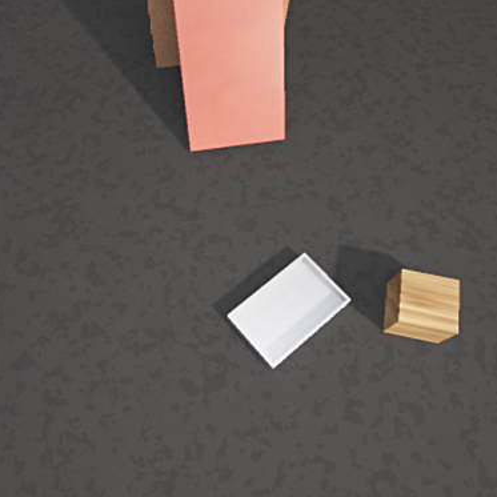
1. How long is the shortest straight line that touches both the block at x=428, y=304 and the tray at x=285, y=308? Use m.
0.03
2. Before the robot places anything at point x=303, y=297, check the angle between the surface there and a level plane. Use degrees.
0
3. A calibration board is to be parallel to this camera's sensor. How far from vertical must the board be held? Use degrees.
65
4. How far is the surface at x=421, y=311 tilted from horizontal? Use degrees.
0
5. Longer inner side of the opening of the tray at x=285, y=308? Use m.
0.08
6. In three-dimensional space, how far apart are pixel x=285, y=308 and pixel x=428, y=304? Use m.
0.11
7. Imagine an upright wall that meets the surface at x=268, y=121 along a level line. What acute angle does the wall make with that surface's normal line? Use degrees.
52
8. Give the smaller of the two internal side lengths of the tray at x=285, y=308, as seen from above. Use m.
0.05
